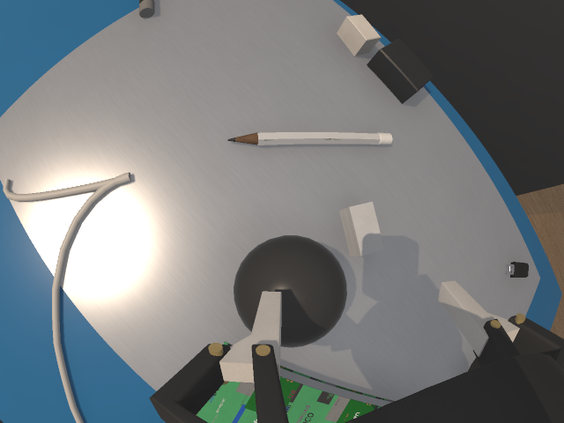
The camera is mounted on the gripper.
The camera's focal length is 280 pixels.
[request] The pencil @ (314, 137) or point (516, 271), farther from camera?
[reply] Point (516, 271).
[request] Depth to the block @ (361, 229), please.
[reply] Approximately 19.5 centimeters.
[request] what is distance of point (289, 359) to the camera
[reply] Approximately 18.7 centimeters.
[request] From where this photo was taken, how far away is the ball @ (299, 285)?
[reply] Approximately 13.1 centimeters.
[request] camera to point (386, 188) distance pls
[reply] Approximately 22.6 centimeters.
